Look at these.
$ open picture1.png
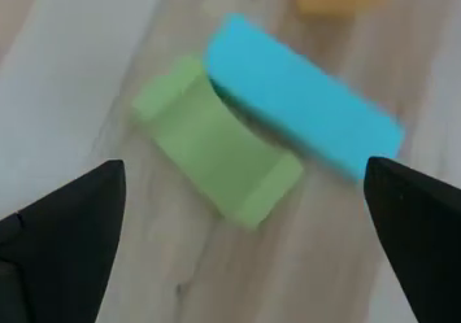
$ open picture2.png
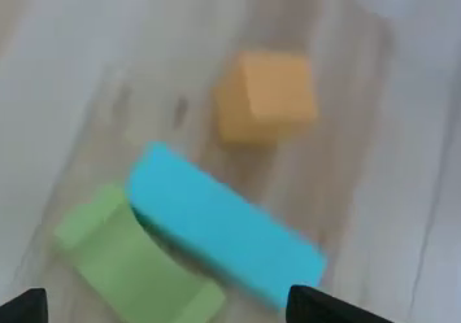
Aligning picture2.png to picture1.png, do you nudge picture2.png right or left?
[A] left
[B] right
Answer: [B] right
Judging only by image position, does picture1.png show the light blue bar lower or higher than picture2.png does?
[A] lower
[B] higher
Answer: [B] higher
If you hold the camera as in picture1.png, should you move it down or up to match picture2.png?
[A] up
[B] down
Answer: [A] up
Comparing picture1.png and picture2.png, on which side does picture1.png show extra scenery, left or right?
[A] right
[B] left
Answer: [B] left
